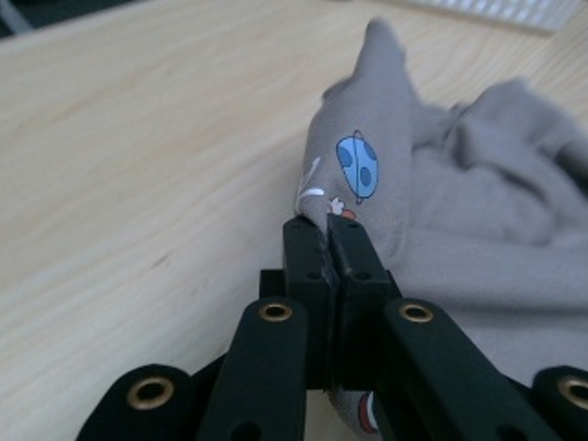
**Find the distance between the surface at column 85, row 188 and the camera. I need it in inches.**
Around 9.2 inches.

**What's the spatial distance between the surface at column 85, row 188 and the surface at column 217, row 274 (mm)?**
Around 100 millimeters.

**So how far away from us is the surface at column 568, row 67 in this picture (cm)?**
Around 38.0 centimeters.

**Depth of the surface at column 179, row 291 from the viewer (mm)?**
Around 202 millimeters.

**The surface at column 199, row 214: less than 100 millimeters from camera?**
Nope.

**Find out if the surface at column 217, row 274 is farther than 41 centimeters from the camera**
Nope.

